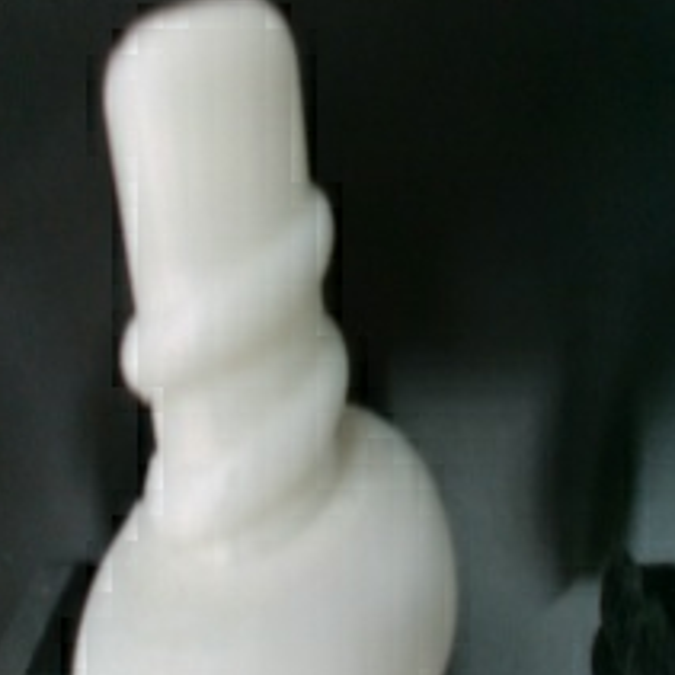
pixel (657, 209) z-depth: 75 mm
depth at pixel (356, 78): 71 mm
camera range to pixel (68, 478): 86 mm
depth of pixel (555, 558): 89 mm
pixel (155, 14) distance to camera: 70 mm
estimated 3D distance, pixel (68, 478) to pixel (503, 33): 79 mm
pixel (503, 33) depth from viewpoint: 70 mm
